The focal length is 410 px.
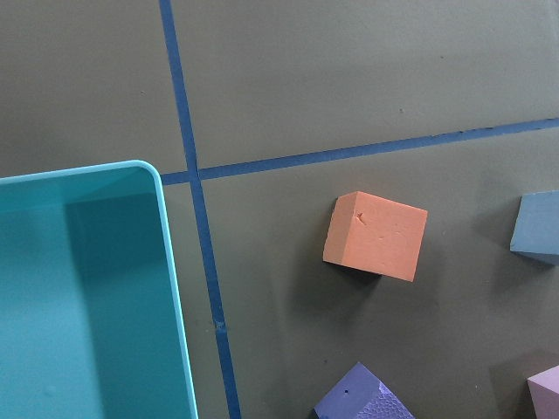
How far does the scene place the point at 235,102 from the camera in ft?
1.21

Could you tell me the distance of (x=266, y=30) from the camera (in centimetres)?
37.8

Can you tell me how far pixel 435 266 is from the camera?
397mm

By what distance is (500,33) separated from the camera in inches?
16.60

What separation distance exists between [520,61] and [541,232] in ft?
0.59

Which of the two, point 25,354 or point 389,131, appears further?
point 389,131

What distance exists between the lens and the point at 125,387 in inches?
13.44

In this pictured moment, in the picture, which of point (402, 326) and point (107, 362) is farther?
point (402, 326)

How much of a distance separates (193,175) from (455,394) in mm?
327

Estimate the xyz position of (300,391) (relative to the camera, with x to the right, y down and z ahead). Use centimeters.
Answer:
(1.8, 16.3, 36.9)

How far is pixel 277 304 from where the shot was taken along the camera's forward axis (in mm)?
369

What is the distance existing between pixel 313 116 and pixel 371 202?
108 millimetres

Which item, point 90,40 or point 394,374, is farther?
point 394,374

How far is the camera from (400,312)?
38.9cm

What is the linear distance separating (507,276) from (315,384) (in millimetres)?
222

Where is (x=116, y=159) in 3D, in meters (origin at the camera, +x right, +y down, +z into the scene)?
(-0.140, -0.045, 0.350)

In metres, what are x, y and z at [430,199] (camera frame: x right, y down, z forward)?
(0.148, -0.012, 0.399)

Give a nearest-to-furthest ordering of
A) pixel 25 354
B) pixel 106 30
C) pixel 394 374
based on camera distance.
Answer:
pixel 25 354 → pixel 106 30 → pixel 394 374

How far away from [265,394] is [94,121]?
282mm

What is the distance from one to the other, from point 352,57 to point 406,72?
5.7cm

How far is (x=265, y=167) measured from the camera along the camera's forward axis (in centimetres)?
37.3

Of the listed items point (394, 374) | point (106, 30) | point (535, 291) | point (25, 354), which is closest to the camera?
point (25, 354)

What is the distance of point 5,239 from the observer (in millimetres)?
331
